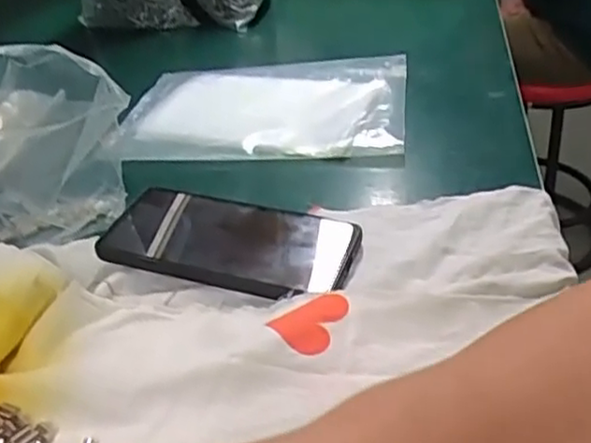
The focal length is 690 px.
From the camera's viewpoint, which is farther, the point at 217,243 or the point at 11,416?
the point at 217,243

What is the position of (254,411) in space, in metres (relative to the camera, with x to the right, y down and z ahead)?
(-0.020, 0.095, 0.345)

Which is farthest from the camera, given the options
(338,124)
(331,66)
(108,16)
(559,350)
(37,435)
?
(108,16)

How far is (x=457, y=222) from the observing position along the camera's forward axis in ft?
1.492

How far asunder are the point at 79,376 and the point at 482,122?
0.397 meters

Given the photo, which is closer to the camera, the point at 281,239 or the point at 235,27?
the point at 281,239

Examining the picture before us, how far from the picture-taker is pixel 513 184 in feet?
1.599

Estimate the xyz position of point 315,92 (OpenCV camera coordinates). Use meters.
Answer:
(0.019, -0.120, 0.640)

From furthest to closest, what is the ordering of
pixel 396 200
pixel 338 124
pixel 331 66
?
pixel 331 66, pixel 338 124, pixel 396 200

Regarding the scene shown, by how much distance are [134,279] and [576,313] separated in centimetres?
26.4

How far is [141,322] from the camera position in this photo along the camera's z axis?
402 mm

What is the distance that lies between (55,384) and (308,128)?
0.326 meters

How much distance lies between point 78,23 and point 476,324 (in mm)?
738

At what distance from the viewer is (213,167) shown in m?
0.562

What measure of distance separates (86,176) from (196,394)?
0.207 m

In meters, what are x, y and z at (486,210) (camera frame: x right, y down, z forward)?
(0.131, -0.007, 0.468)

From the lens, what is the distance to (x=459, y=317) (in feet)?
1.248

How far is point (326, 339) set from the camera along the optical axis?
1.209 feet

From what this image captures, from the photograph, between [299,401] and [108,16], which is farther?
[108,16]

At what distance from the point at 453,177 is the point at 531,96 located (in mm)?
915

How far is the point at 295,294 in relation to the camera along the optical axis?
0.401m

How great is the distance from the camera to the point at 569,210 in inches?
66.97

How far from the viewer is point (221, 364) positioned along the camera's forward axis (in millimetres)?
356
